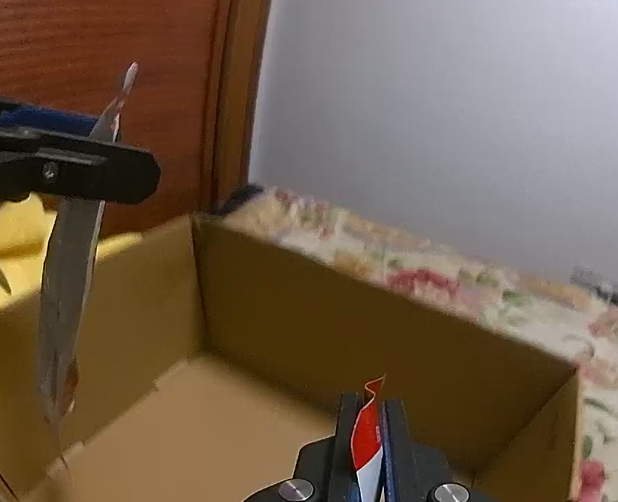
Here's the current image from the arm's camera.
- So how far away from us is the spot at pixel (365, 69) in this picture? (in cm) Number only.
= 193.6
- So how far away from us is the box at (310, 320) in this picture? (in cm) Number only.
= 31.2
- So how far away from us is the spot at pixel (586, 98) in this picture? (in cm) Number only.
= 147.7
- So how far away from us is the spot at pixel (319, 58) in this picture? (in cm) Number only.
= 202.8
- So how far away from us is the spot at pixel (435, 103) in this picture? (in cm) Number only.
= 183.3
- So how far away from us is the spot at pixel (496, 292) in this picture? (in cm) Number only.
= 110.1
